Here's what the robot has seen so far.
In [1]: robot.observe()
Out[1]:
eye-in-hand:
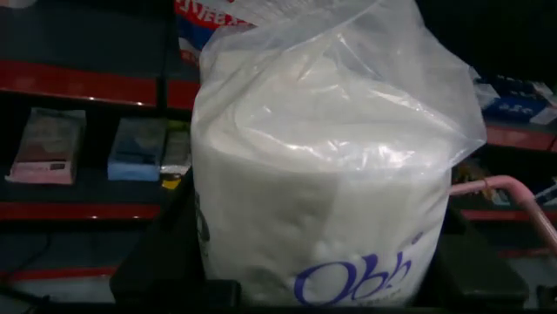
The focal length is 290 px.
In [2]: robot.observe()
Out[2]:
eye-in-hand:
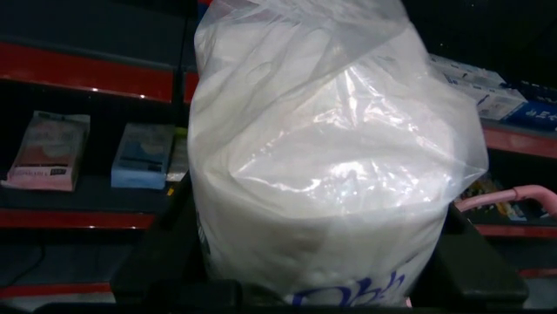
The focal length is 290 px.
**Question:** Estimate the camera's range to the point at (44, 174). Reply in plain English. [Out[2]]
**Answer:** Roughly 61.9 centimeters from the viewpoint.

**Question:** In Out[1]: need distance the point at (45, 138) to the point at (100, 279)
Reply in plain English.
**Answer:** Somewhere around 53.9 centimeters.

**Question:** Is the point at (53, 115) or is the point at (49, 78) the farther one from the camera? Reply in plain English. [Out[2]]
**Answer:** The point at (53, 115) is further.

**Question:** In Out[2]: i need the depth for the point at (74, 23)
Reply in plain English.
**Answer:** About 35.7 centimeters from the camera.

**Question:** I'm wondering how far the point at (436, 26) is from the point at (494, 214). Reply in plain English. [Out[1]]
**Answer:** Around 71.3 centimeters, point to point.

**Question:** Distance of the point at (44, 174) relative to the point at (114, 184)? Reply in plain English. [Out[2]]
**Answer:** Around 13.7 centimeters, point to point.

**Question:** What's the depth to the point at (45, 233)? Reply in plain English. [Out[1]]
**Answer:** 95.4 centimeters, roughly.

